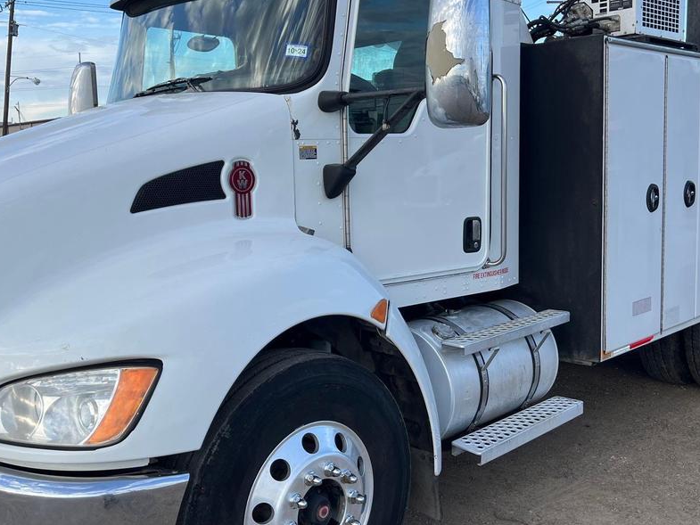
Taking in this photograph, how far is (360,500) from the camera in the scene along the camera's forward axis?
301 centimetres

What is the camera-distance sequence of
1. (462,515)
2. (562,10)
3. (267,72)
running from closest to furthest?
(267,72)
(462,515)
(562,10)

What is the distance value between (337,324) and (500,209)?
53.5 inches

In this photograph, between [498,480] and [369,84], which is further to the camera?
[498,480]

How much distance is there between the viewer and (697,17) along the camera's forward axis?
640cm

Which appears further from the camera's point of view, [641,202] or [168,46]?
[641,202]

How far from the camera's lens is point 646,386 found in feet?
20.4

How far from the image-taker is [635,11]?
519 cm

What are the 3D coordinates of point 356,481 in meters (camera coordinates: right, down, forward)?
(0.02, 0.81, 2.99)

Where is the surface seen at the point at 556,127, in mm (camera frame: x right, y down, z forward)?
(1098, -719, 4311)

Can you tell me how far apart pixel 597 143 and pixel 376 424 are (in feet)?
6.69

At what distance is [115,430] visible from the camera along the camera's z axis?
2352 mm

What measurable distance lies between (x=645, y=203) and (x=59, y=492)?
351 centimetres

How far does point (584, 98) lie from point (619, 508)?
211cm

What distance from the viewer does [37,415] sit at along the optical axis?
237cm

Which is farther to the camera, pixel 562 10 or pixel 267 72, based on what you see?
pixel 562 10

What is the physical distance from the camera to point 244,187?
9.93ft

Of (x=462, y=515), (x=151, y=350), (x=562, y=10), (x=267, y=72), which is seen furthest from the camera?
(x=562, y=10)

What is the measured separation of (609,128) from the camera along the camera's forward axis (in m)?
4.21

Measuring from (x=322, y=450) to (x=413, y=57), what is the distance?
1806mm

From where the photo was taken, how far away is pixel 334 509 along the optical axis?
118 inches

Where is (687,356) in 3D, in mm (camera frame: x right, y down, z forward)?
(2413, 671, 5810)

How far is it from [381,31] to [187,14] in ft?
3.03
